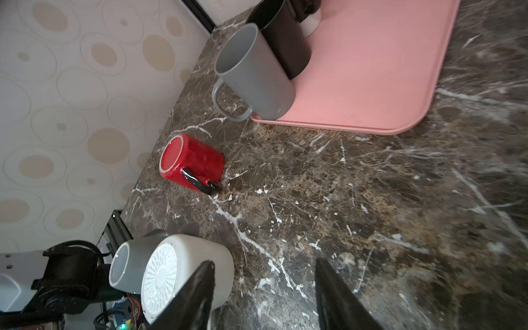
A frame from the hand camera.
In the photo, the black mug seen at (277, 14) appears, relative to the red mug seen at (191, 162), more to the right.
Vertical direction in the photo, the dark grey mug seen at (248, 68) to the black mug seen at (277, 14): up.
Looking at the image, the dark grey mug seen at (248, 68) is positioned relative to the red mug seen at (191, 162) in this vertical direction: up.
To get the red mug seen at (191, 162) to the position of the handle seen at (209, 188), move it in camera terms 0.03 m to the right, 0.04 m down and 0.01 m forward.
